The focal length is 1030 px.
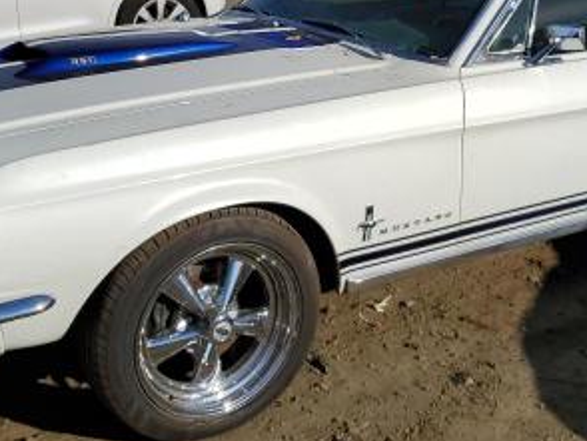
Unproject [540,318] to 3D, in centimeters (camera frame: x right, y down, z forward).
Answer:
(102, 40, 419)

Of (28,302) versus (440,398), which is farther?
(440,398)

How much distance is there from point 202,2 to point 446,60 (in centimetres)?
456

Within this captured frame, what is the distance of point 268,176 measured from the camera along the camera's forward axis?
3172mm

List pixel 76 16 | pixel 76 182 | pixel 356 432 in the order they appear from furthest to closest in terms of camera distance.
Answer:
1. pixel 76 16
2. pixel 356 432
3. pixel 76 182

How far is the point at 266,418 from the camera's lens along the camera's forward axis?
3514 millimetres

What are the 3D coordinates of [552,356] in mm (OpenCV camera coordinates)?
(990, 520, 3899)

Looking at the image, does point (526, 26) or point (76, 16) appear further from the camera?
point (76, 16)

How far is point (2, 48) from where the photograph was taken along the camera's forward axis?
13.0 ft

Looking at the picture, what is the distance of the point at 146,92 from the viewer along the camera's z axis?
3.33 metres

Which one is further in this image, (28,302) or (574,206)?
(574,206)

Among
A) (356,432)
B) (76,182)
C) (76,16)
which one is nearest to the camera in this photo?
(76,182)

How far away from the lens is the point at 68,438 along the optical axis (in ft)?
11.1

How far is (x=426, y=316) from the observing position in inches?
167

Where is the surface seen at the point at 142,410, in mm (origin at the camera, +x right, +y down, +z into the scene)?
(-456, 575, 3196)

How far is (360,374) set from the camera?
3795 millimetres

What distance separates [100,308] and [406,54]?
58.7 inches

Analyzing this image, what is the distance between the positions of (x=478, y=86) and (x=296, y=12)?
110cm

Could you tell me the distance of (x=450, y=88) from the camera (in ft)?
11.6

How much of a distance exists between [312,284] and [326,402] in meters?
0.49

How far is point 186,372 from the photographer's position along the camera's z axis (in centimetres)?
346

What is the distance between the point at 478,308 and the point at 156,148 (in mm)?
1837

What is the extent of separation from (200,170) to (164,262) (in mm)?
289
